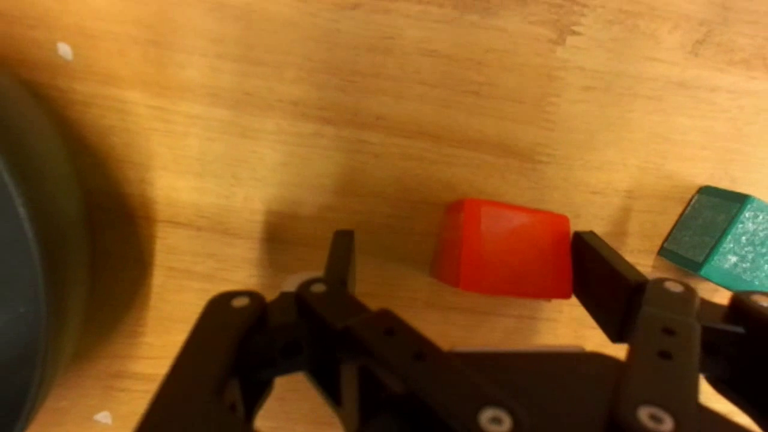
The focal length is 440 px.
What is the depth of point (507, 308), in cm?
19.1
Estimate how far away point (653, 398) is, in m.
0.07
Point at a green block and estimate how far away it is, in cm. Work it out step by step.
Location: (716, 243)
Opposite edges: (709, 279), (748, 196)
Size in the image = sqrt((748 - 709)^2 + (279 - 196)^2) = 92 px
Real size: about 3.4 cm
Depth = focal length * real size / size in the image = 440 * 3.4 / 92 = 16.3 cm
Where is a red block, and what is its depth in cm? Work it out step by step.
Location: (502, 254)
Opposite edges: (439, 240), (570, 258)
Size in the image = sqrt((570 - 439)^2 + (258 - 240)^2) = 132 px
Real size: about 4.8 cm
Depth = focal length * real size / size in the image = 440 * 4.8 / 132 = 16.0 cm
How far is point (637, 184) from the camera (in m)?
0.18
